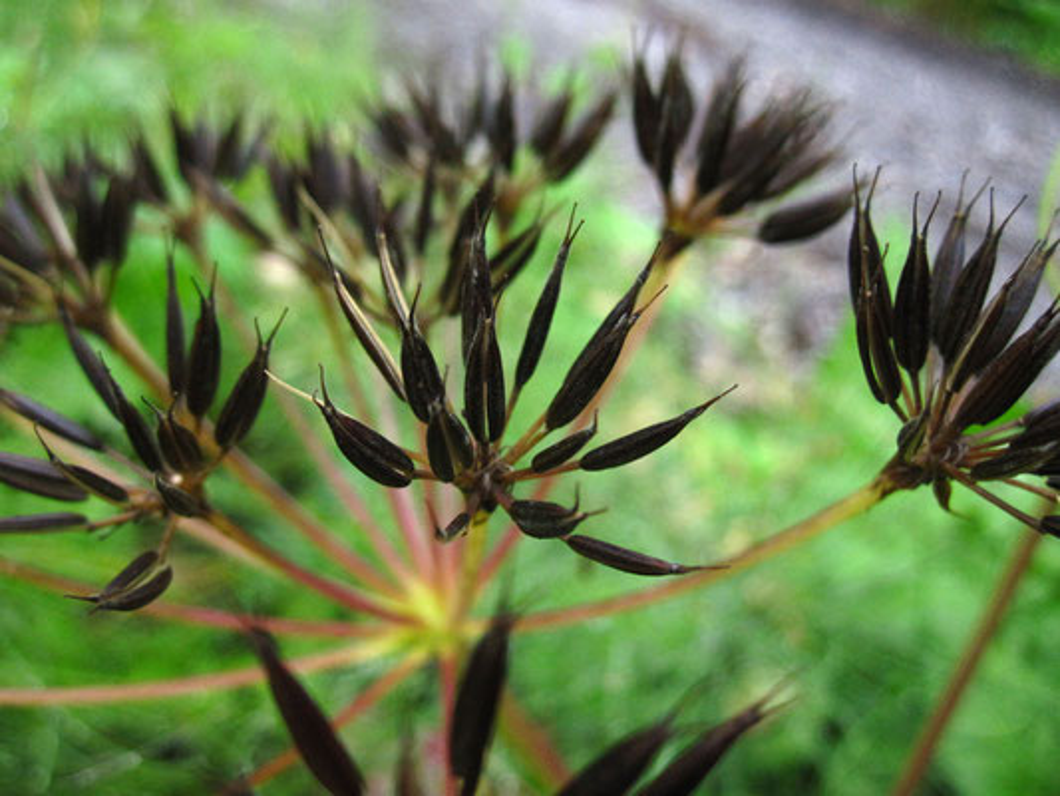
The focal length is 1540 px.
Query: Could you tell me how far apart the spot at (x=770, y=186) and the dried flower head located at (x=494, y=406) really are? Tell me briefly.
Result: About 0.07 meters apart.
Query: Depth of the spot at (x=476, y=361) from the viewer? Answer in a sentence.
Result: I'd estimate 0.17 meters.
Query: Need depth of the elongated black seed located at (x=543, y=311) from the camera. Tell me briefly.
Result: Looks like 0.17 meters.
Query: Kindly provide the distance between the spot at (x=965, y=400) and the elongated black seed located at (x=543, y=311). Tell me briefly.
Result: About 0.05 meters apart.
Query: I want to know how far the dried flower head located at (x=494, y=406) is from the camera. Tell me briefly.
Result: 0.17 meters.
Query: The spot at (x=567, y=454) is less than 0.3 meters from camera, true? Yes or no?
Result: yes
